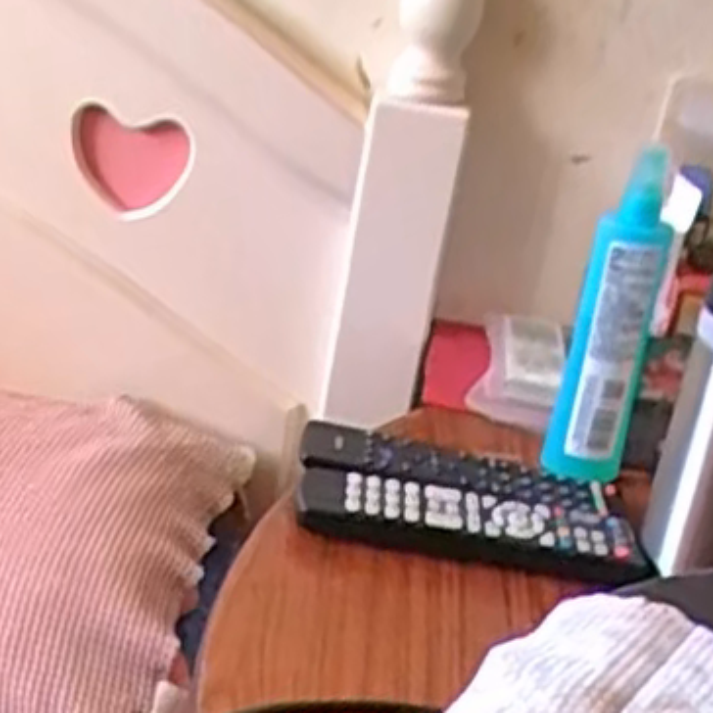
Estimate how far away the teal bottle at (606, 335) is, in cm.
73.6
